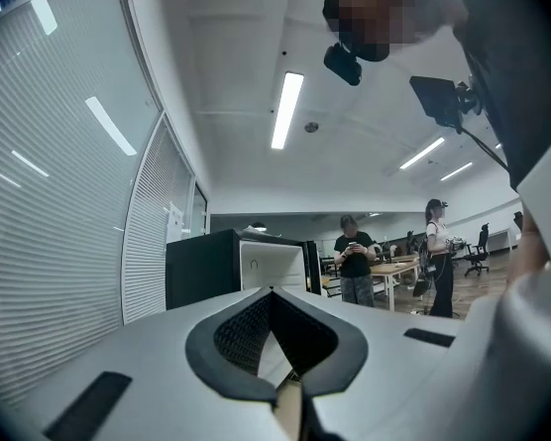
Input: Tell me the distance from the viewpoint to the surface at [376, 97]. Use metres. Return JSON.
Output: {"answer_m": 2.02}
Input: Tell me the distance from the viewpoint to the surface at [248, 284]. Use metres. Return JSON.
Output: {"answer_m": 0.59}
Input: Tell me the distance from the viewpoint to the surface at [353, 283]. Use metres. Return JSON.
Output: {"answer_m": 1.48}
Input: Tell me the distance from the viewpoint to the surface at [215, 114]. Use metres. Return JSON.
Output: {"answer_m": 2.15}
